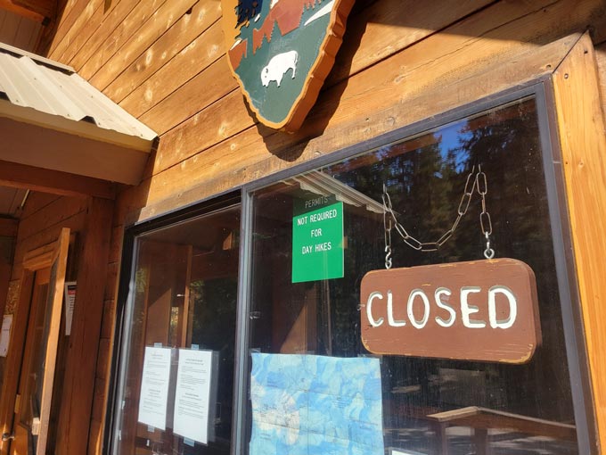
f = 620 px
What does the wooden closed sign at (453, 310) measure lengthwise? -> 39 cm
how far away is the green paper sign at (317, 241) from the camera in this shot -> 181 cm
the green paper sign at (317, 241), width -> 14 cm
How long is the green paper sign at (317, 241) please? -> 24 cm
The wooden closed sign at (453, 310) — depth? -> 138 cm
